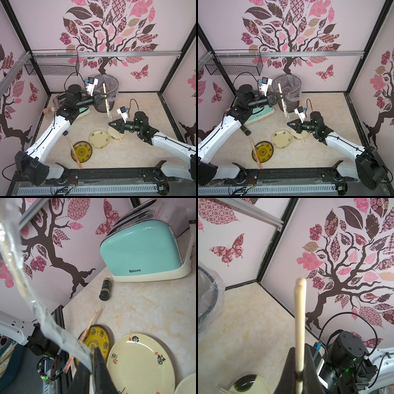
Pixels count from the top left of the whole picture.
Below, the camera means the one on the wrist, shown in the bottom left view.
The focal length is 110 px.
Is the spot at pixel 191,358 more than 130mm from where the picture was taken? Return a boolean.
True
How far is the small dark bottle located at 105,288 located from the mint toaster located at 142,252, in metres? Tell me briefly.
Straight-line distance, the small dark bottle located at 105,288 to the mint toaster located at 142,252: 0.209m.
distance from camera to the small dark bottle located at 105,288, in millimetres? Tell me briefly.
Looking through the camera, the small dark bottle located at 105,288 is about 495mm away.
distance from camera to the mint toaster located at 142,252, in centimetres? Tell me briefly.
The camera is separated from the mint toaster located at 142,252 by 33.7cm.
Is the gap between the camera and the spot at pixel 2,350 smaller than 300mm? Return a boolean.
False
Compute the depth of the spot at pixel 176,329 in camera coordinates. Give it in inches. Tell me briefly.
Seen from the camera, the spot at pixel 176,329 lies at a depth of 11.2in.
